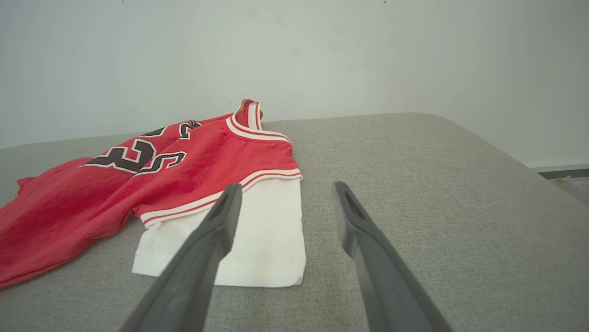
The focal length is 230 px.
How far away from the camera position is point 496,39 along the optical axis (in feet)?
1.775

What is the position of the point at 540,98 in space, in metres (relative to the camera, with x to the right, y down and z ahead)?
(0.723, -0.253, 0.628)

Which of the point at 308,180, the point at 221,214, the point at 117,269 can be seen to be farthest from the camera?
the point at 308,180

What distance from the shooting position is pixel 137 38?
509mm

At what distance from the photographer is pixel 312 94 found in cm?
59.6

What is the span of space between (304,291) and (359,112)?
56.3 centimetres

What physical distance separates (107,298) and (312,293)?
16.1 cm

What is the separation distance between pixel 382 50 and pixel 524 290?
0.564 m

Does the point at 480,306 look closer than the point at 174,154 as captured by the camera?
Yes

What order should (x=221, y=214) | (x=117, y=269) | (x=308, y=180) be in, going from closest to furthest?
(x=221, y=214)
(x=117, y=269)
(x=308, y=180)

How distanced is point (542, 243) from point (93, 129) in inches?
36.36

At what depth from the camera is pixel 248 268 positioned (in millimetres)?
183

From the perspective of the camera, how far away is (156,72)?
21.61 inches

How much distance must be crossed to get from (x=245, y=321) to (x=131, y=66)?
0.658m

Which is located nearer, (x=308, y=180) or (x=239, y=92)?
(x=308, y=180)

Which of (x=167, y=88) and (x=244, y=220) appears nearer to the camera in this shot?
(x=244, y=220)

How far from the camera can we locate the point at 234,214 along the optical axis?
0.100 m

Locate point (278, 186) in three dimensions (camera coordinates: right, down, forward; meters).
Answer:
(-0.020, 0.003, 0.252)

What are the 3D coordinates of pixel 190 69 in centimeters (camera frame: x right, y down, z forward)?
(-26.3, -28.4, 55.0)

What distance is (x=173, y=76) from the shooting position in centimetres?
55.6

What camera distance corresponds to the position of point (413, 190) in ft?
0.808

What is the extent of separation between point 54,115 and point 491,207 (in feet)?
3.166

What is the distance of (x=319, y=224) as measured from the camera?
215 millimetres
